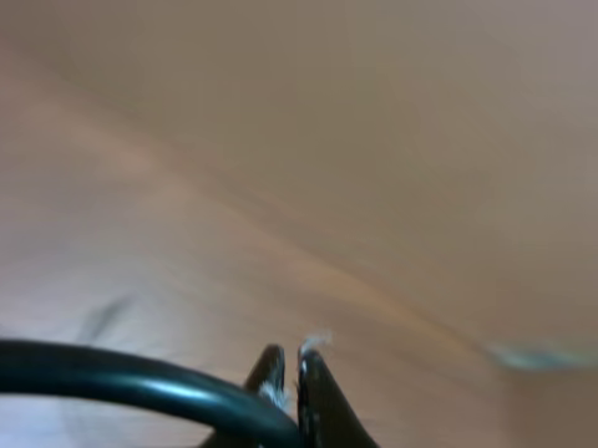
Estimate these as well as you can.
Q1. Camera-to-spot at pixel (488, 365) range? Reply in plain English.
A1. The spot at pixel (488, 365) is at a depth of 109.1cm.

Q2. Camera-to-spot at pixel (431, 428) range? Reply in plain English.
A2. The spot at pixel (431, 428) is at a depth of 81.2cm.

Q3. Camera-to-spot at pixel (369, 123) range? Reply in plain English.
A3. The spot at pixel (369, 123) is at a depth of 48.1cm.

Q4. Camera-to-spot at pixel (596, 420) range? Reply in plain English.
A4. The spot at pixel (596, 420) is at a depth of 95.5cm.

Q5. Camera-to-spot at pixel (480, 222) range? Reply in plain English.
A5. The spot at pixel (480, 222) is at a depth of 61.7cm.

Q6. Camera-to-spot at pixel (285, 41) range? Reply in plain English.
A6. The spot at pixel (285, 41) is at a depth of 40.4cm.

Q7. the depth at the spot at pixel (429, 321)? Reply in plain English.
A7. The camera is separated from the spot at pixel (429, 321) by 94.1cm.

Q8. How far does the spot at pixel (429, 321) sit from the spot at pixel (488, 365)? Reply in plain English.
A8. Measured point to point, the spot at pixel (488, 365) and the spot at pixel (429, 321) are 30.3cm apart.

